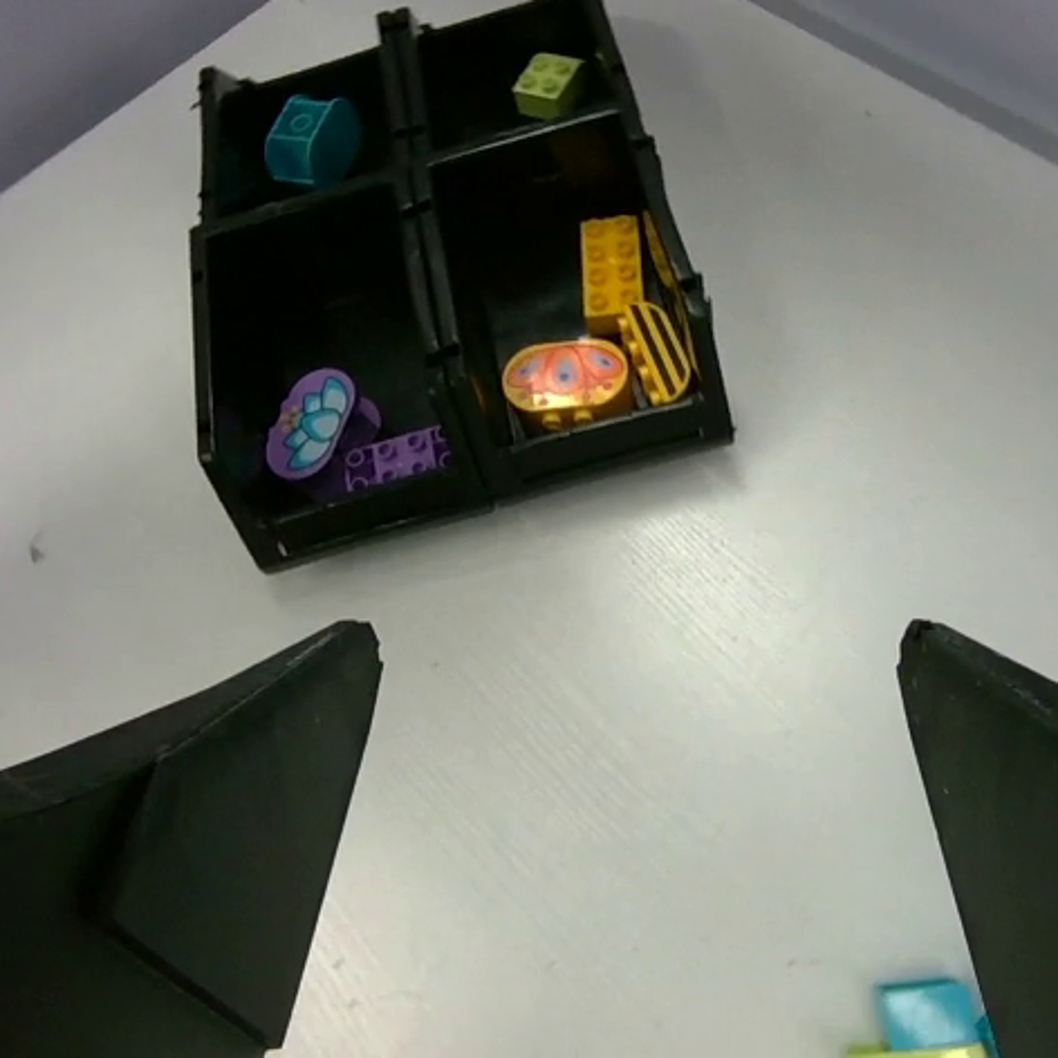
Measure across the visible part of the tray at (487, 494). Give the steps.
Physical size ≈ 23.8 cm
Opposite edges: (194, 330), (666, 195)
Apparent size = √((666 − 194)² + (330 − 195)²) = 491 px
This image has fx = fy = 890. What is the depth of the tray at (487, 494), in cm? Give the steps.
Depth = focal length × physical size ÷ apparent size = 890 × 23.8 ÷ 491 = 43.1 cm
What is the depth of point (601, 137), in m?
0.451
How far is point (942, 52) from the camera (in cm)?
53.9
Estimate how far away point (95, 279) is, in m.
0.569
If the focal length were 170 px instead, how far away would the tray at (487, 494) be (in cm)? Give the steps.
Depth = focal length × physical size ÷ apparent size = 170 × 23.8 ÷ 491 = 8.2 cm
